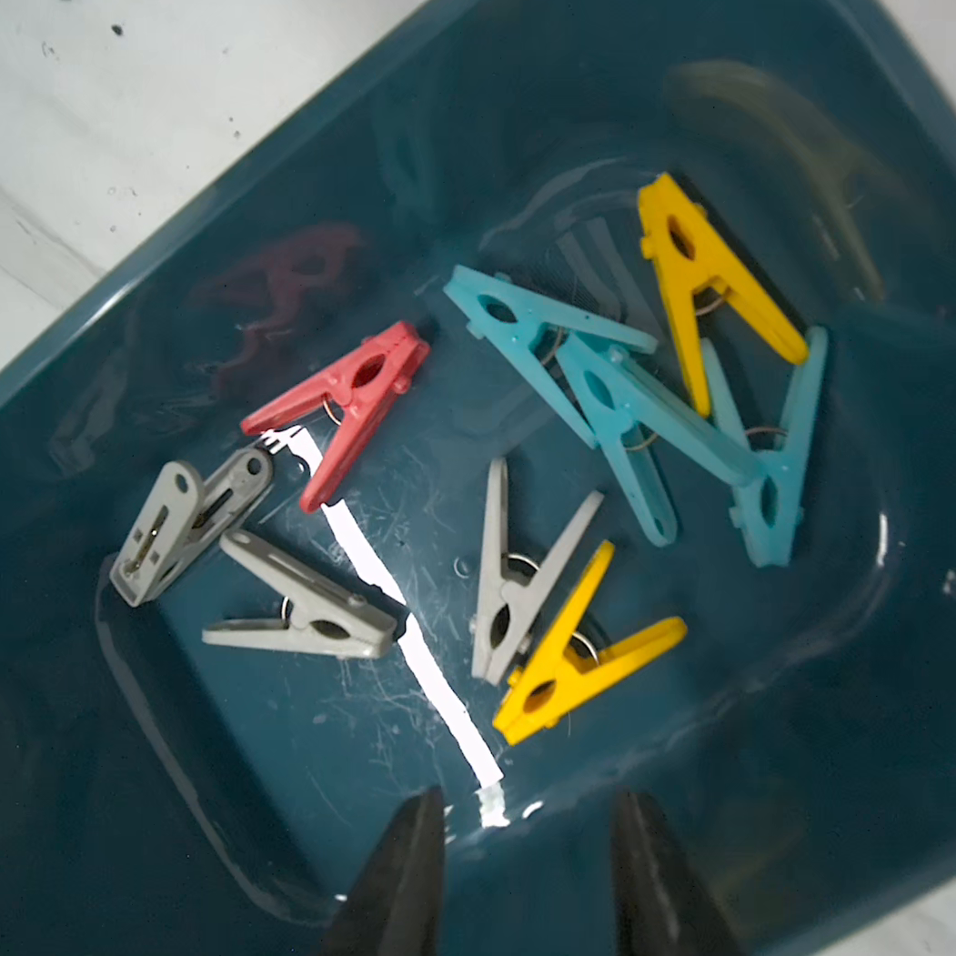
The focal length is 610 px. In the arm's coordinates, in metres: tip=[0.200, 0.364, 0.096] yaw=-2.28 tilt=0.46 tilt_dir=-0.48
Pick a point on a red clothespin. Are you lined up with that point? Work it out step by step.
Red clothespin: pixel (365, 378)
Going straight down, the gripper lands at: (567, 679)
Gap right in the picture ≈ -0.057 m
Gap up in the picture ≈ 0.075 m
Picture right, in the arm's axes = (cos(yaw), sin(yaw)) = (cos(-2.28), sin(-2.28)) = (-0.651, -0.759)
Picture up, in the arm's axes = (-sin(yaw), cos(yaw)) = (0.759, -0.651)
Move = gap right * picture right + gap up * picture up = -0.057 * (-0.651, -0.759) + 0.075 * (0.759, -0.651) = (0.094, -0.006) m
Goal = tip + move = (0.200, 0.364) + (0.094, -0.006) = (0.294, 0.358) m
Distance to move = sqrt(0.094^2 + (-0.006)^2) = 0.094 m
Lined up (within 0.02 m)? 0.094 >= 0.02, so no
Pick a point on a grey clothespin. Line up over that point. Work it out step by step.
Grey clothespin: pixel (335, 625)
Going straight down, the gripper lands at: (567, 679)
Gap right in the picture ≈ -0.066 m
Gap up in the picture ≈ 0.011 m
Picture right, in the arm's axes = (cos(yaw), sin(yaw)) = (cos(-2.28), sin(-2.28)) = (-0.651, -0.759)
Picture up, in the arm's axes = (-sin(yaw), cos(yaw)) = (0.759, -0.651)
Move = gap right * picture right + gap up * picture up = -0.066 * (-0.651, -0.759) + 0.011 * (0.759, -0.651) = (0.051, 0.043) m
Goal = tip + move = (0.200, 0.364) + (0.051, 0.043) = (0.251, 0.407) m
Distance to move = sqrt(0.051^2 + 0.043^2) = 0.067 m
Lined up before the move (within 0.02 m)? 0.067 >= 0.02, so no
